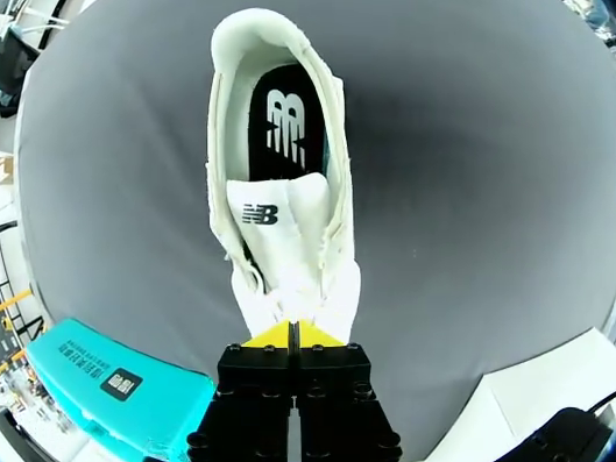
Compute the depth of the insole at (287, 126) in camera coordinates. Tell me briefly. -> The depth of the insole at (287, 126) is 16.3 centimeters.
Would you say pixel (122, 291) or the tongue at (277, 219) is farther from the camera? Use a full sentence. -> Between the tongue at (277, 219) and pixel (122, 291), the one that lies farther from the camera is pixel (122, 291).
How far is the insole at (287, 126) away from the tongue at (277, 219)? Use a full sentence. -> distance from the insole at (287, 126) to the tongue at (277, 219) is roughly 8.4 centimeters
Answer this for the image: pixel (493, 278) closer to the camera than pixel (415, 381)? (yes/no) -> Yes.
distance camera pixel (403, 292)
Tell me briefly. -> The distance from the camera to pixel (403, 292) is 22.6 centimeters.
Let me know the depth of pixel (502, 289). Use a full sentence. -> From where the picture was taken, pixel (502, 289) is about 21.4 centimeters away.
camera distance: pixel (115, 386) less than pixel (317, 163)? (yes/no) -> No.
